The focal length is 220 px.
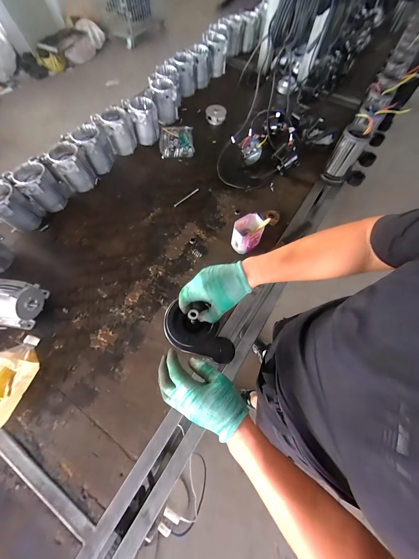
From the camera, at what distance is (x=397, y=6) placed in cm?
132.3

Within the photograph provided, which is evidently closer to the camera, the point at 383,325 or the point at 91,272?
the point at 383,325

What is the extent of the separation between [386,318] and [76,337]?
69.9 centimetres

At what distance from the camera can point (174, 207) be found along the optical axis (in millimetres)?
821

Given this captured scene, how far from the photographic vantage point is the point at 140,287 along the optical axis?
685mm

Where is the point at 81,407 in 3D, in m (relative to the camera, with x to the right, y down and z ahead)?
(-0.322, 0.322, 0.547)

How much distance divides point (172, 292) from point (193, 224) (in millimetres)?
269

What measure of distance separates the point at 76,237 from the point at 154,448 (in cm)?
67.4

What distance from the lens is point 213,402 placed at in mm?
324

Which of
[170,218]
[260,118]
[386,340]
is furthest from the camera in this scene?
[260,118]

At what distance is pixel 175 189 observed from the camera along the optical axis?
2.893 ft

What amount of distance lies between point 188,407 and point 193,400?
0.017 meters

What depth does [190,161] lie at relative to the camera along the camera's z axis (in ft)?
3.071

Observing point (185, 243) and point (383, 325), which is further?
point (185, 243)

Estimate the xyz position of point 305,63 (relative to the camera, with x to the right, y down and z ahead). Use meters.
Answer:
(0.498, -1.128, 1.131)

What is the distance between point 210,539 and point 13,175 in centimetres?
195.6

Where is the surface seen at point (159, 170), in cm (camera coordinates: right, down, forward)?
(-21.1, -46.2, 92.0)

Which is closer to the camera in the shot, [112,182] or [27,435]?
[27,435]

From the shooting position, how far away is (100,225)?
0.776 meters

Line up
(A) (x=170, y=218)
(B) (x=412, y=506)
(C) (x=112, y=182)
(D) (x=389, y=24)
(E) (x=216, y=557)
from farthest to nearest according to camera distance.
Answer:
(D) (x=389, y=24), (E) (x=216, y=557), (C) (x=112, y=182), (A) (x=170, y=218), (B) (x=412, y=506)

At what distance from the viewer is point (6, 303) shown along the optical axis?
553 mm

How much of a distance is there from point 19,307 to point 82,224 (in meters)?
0.333

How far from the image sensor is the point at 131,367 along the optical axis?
0.592m
